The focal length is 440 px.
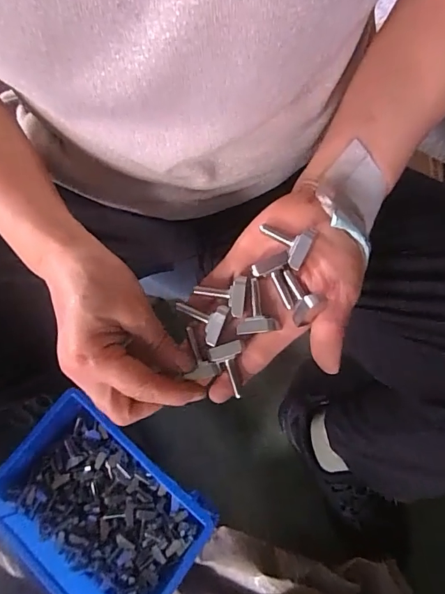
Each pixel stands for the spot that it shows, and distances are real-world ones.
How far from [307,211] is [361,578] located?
1.538ft

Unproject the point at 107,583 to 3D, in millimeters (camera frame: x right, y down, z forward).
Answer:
(-141, 349, 551)

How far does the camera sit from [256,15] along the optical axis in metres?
0.18

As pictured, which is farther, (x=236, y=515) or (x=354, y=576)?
(x=236, y=515)

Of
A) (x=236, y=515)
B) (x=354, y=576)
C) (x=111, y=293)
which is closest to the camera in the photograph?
(x=111, y=293)

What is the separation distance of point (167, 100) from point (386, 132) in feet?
0.48

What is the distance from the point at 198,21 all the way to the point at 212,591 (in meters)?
0.56

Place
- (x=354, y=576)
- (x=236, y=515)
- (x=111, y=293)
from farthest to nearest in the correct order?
(x=236, y=515) → (x=354, y=576) → (x=111, y=293)

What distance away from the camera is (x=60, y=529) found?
1.821 feet

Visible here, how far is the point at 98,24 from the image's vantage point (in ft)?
0.62

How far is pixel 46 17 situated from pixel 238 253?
16.6cm

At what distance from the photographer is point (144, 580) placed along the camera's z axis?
1.791 feet

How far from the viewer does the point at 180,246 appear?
0.40m

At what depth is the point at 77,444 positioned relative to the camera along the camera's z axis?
59.4 centimetres

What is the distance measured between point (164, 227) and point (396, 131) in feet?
0.67

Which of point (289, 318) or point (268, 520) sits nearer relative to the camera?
point (289, 318)

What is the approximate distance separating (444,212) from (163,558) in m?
0.50

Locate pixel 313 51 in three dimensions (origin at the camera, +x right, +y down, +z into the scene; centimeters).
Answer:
(4.4, -11.9, 21.1)

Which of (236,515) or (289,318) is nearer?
(289,318)

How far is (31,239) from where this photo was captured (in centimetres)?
27.6

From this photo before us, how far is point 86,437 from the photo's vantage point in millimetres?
600

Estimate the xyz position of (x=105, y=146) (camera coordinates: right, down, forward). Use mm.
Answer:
(-76, -98, 284)

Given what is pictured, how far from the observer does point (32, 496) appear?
56.6cm
